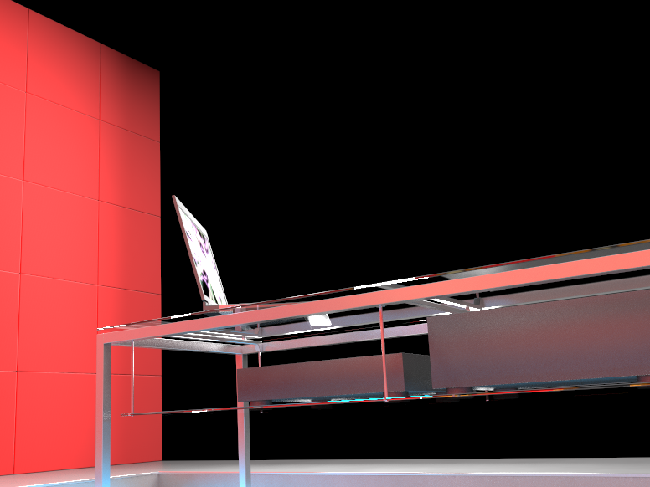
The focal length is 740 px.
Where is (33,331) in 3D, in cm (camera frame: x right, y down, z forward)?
(-150, 45, 375)

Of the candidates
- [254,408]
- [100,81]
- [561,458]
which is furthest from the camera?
[100,81]

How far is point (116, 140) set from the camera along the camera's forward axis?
14.7ft

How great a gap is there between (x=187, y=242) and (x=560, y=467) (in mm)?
1649

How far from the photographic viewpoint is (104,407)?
1.74 meters

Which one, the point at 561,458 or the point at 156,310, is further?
the point at 156,310

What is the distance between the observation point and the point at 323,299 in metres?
1.50

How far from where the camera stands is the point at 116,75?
15.0ft

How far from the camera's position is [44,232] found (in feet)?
12.9

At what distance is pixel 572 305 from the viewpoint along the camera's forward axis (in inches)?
52.4

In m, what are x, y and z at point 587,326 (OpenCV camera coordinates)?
(0.46, 0.15, 1.31)

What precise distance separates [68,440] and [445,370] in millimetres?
2951

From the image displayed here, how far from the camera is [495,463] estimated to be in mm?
2901

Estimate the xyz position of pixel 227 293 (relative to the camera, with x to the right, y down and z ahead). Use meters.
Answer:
(-0.56, 0.29, 4.26)

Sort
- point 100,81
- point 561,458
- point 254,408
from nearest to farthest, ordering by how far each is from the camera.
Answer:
point 254,408, point 561,458, point 100,81

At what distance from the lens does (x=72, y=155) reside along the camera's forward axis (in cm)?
417

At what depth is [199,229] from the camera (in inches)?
76.7

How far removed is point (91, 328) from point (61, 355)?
0.25 meters

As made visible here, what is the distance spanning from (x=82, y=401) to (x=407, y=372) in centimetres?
289

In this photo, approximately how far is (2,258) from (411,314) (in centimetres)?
263

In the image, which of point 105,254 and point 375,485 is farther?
point 105,254

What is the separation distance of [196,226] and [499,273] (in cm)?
91

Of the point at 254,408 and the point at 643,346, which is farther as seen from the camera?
the point at 254,408
